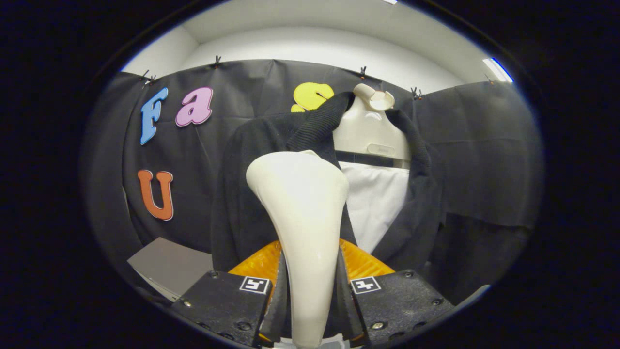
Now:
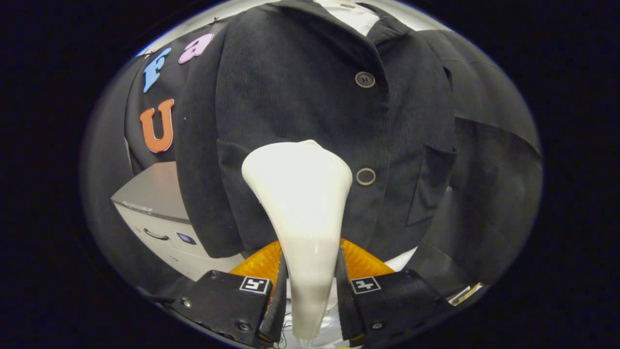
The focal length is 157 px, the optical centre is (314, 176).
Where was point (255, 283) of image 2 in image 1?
on the gripper
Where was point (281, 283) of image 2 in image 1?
on the gripper
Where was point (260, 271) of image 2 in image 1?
on the gripper
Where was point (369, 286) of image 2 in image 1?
on the gripper
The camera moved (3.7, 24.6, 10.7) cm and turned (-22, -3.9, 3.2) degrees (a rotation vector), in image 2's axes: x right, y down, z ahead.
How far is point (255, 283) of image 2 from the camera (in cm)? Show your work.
In image 1: it moves with the camera, so can't triangulate
Depth by eye ~ 6.0 cm
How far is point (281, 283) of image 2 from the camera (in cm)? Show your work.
In image 1: it moves with the camera, so can't triangulate
Depth by eye ~ 7.0 cm
